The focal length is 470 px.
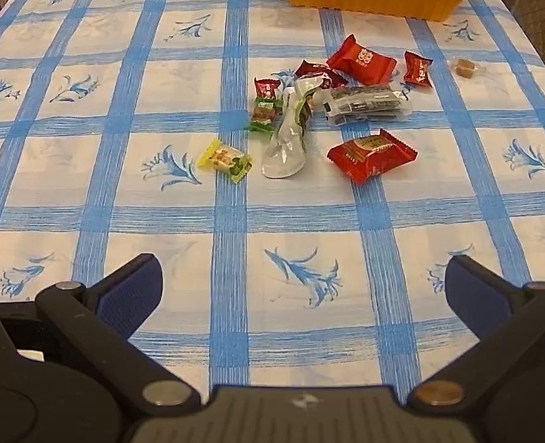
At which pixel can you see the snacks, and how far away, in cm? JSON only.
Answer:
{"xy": [334, 120], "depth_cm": 44.6}

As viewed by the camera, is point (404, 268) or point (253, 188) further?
point (253, 188)

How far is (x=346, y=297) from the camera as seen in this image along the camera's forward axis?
0.354 m

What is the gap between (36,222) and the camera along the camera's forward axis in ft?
1.264

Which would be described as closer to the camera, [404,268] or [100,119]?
[404,268]

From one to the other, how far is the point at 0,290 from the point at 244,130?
0.274 m

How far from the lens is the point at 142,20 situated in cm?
54.9

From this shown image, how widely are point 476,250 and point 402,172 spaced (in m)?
0.102

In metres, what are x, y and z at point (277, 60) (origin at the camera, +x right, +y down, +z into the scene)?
(0.004, -0.180, 0.504)

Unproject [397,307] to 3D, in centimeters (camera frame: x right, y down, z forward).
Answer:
(9.5, 6.9, 34.9)

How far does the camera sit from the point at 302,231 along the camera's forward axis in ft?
1.266

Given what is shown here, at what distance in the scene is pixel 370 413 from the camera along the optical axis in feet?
0.197

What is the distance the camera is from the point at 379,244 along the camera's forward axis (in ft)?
1.241

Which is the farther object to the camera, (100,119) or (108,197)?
(100,119)

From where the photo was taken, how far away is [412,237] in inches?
15.04

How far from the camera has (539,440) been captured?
49 millimetres

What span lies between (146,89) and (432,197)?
315mm

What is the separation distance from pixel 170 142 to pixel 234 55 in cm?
14.5
